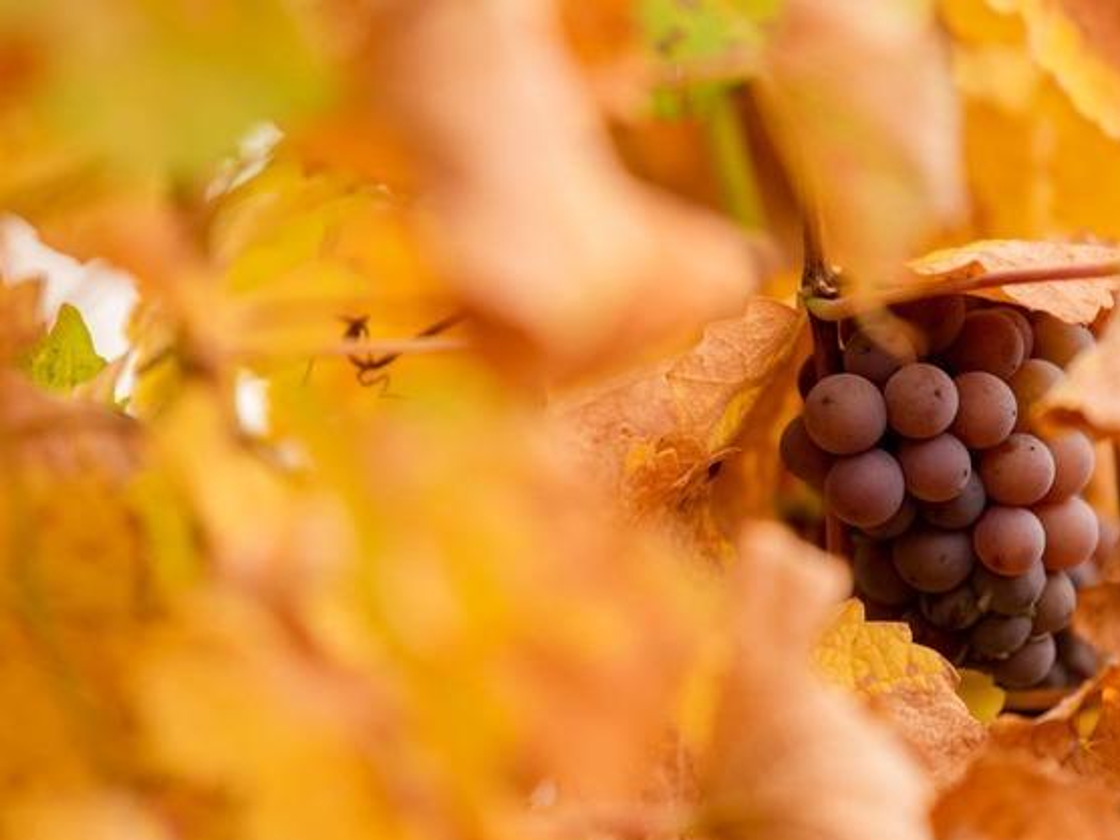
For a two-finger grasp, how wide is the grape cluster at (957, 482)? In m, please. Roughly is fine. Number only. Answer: 0.05
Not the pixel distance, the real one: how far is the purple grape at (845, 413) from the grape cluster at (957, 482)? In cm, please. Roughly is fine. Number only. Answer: 3
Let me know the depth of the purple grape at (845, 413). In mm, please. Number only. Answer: 468
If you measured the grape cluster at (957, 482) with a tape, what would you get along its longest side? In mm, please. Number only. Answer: 74
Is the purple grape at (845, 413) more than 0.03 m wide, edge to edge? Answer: no
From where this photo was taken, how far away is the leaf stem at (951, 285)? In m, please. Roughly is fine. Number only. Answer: 0.45
